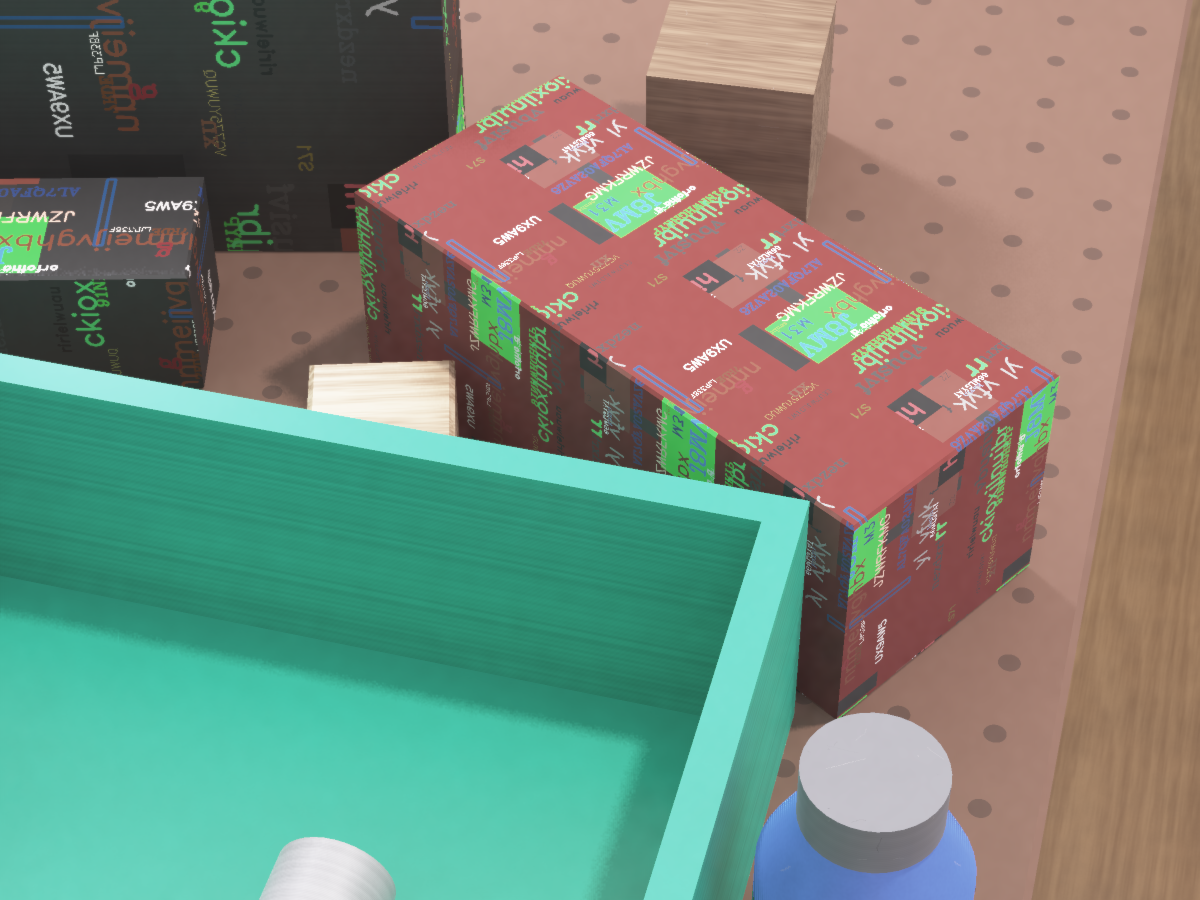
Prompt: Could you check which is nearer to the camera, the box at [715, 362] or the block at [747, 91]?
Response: The box

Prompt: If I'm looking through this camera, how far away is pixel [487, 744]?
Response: 62.7 cm

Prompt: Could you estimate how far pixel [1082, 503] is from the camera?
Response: 69.0 cm

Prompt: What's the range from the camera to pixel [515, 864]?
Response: 60.0 cm

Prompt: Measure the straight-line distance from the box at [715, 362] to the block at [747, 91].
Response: 14.4 cm

